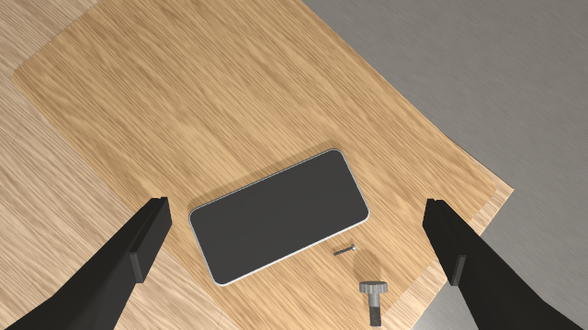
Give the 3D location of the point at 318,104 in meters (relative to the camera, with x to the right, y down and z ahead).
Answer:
(0.023, -0.058, 0.366)

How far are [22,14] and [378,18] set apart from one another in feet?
3.819

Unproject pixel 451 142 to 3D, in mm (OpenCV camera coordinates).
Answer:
(150, -21, 363)

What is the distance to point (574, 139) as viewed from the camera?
50.15 inches

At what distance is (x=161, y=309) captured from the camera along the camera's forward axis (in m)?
0.334

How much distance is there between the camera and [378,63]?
1.302 meters

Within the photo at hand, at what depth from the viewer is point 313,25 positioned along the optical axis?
14.91 inches

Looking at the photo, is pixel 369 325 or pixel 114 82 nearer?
pixel 369 325

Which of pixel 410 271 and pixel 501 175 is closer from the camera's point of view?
pixel 410 271

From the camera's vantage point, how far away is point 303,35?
37.7 cm

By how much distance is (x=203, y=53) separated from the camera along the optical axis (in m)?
0.371

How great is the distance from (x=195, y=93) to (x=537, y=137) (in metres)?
1.284

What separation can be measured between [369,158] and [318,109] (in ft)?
0.221

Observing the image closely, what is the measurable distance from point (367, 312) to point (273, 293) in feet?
0.277

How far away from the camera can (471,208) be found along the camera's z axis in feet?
1.157

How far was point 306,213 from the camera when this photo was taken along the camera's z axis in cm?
34.1

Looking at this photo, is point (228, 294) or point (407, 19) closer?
point (228, 294)
